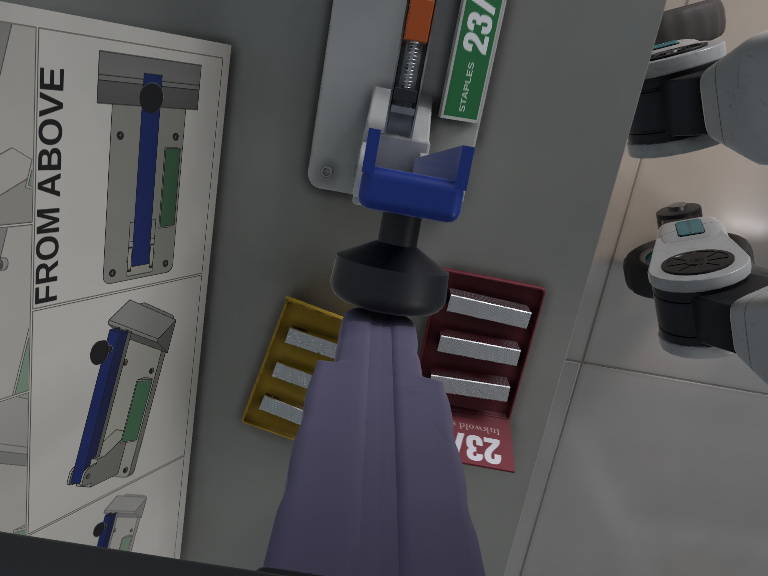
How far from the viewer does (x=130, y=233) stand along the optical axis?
1.394ft

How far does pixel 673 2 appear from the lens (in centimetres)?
116.7

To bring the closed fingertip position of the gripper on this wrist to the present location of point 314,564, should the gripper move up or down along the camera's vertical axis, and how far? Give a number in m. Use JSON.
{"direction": "down", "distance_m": 0.019}

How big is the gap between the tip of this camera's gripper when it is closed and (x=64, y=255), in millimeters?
258

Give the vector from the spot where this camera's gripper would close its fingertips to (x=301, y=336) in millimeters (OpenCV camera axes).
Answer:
(-59, 18, 302)

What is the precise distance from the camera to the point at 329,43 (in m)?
0.44

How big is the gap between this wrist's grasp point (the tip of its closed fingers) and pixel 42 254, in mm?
254

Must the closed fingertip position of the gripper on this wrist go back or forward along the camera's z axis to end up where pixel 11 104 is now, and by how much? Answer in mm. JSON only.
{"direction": "forward", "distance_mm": 129}

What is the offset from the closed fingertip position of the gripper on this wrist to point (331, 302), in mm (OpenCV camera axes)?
(-36, -7, 302)

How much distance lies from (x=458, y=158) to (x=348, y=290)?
0.05 meters

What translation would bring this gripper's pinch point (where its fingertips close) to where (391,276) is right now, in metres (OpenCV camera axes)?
(0.005, -0.021, -0.021)

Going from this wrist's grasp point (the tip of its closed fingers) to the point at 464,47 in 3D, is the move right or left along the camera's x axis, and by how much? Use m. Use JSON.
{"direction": "right", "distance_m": 0.054}

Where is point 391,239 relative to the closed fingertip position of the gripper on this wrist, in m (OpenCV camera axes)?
(0.005, -0.032, -0.011)

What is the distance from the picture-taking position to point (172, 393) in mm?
503

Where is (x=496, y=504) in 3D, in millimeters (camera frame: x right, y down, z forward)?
(93, 179, 560)

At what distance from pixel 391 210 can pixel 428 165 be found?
0.325 ft

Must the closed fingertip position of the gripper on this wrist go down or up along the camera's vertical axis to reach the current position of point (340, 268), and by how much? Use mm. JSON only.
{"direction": "up", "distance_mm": 24}

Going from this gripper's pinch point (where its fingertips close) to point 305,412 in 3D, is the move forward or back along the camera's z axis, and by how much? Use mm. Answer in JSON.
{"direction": "back", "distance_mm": 73}

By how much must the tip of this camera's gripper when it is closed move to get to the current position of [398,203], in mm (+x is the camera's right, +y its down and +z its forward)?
(7, -40, -34)

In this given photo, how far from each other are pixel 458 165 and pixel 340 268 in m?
0.05
